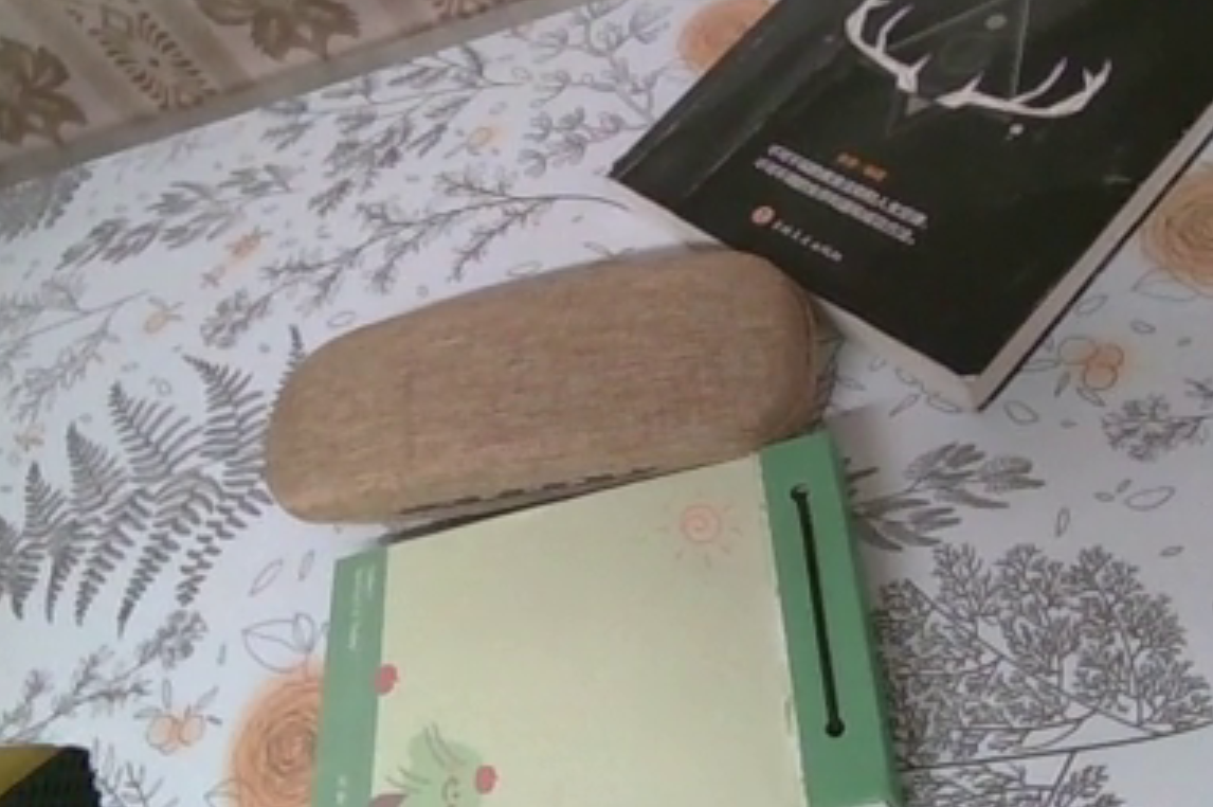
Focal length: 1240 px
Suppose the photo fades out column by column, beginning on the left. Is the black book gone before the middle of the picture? no
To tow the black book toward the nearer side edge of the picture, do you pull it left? no
